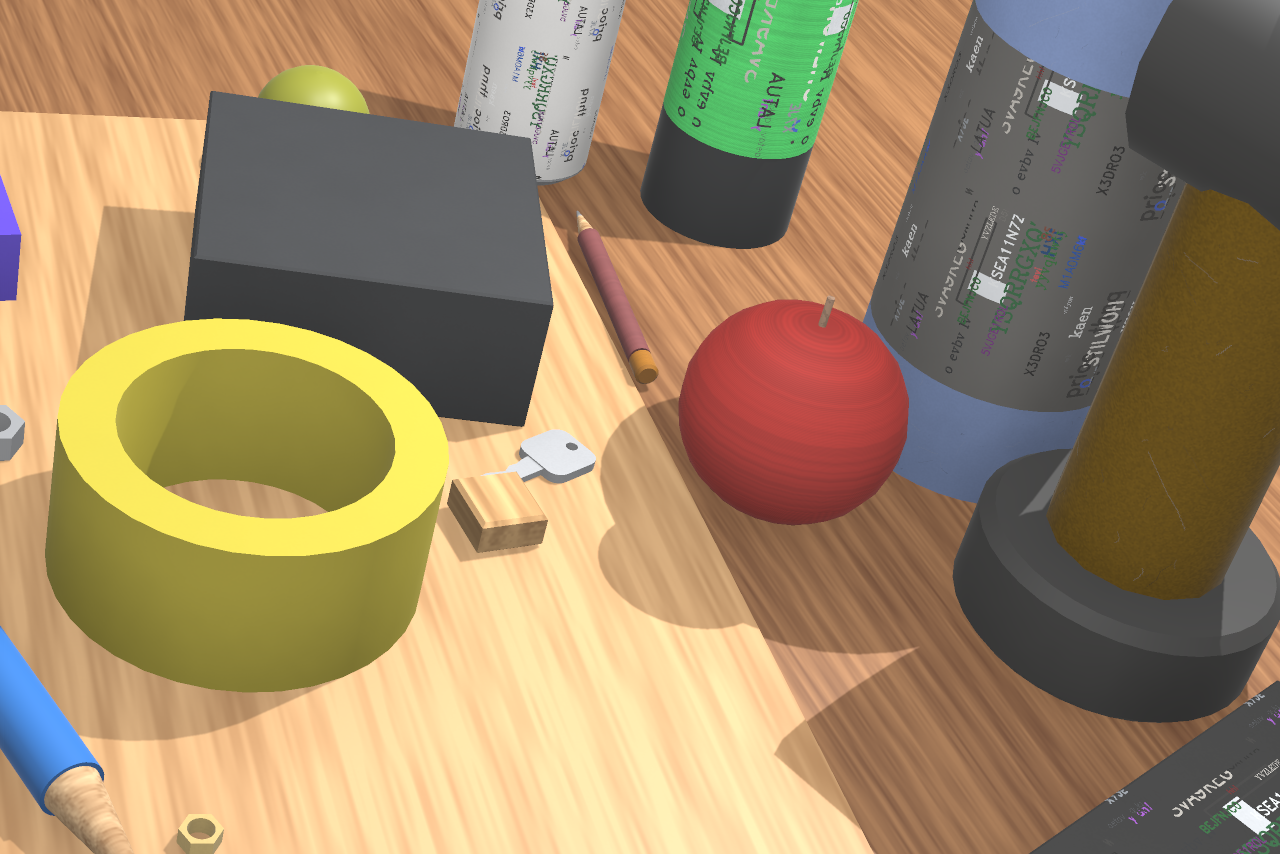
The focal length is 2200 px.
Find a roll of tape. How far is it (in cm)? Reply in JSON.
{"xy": [227, 569], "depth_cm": 56.2}
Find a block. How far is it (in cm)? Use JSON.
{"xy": [497, 512], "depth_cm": 65.5}
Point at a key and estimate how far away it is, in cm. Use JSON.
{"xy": [552, 458], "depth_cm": 69.8}
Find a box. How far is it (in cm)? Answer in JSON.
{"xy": [379, 244], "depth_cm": 69.0}
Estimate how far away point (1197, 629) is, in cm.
65.2
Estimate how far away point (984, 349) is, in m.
0.708
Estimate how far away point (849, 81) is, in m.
0.986
